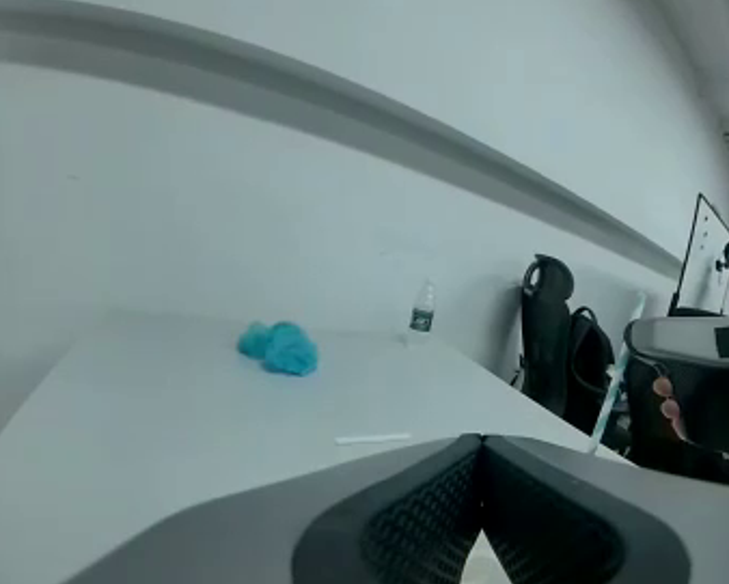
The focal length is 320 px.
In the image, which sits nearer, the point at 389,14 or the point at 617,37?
the point at 389,14

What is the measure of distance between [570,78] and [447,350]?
4.275 ft

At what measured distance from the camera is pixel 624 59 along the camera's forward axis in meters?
1.15

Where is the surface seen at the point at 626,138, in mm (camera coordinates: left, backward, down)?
(-1358, -1274, -867)

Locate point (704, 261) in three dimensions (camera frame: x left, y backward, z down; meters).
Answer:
(-1.885, -1.182, -0.175)

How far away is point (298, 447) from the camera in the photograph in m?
0.48

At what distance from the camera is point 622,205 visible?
135.5 centimetres

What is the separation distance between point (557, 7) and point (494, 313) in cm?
146.2

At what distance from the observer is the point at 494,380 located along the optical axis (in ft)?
2.71

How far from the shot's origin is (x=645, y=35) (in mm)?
1156

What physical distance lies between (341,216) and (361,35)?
1.852 ft

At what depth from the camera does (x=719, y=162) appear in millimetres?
1793

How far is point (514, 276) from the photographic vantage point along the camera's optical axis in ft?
4.61

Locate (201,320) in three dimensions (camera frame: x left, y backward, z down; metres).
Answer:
(0.454, -0.925, 0.076)

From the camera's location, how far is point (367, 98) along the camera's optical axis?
959 mm

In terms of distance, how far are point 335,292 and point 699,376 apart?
1073 millimetres

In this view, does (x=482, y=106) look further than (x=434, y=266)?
No

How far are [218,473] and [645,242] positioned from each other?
94.33 inches

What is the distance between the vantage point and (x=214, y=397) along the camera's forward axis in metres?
0.57

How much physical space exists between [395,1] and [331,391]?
1117mm

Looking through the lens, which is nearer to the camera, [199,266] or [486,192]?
[199,266]
